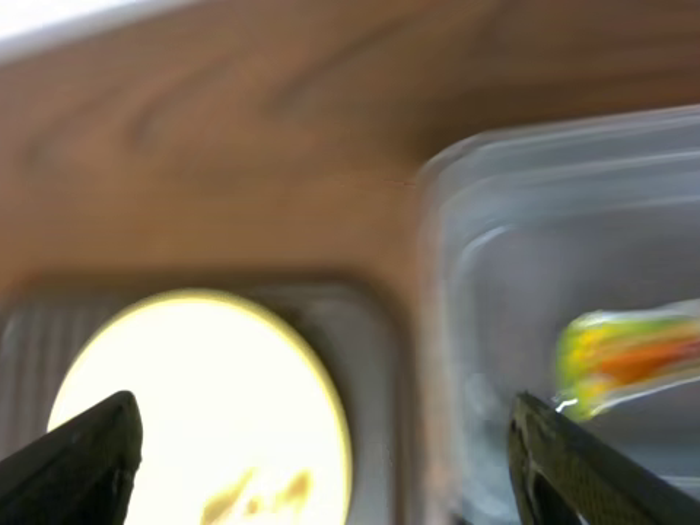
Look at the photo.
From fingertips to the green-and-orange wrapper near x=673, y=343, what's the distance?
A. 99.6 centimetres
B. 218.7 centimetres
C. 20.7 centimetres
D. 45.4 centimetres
C.
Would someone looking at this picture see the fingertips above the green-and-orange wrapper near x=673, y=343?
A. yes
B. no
B.
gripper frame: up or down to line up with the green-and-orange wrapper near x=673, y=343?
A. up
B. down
B.
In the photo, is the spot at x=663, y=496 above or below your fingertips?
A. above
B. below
B.
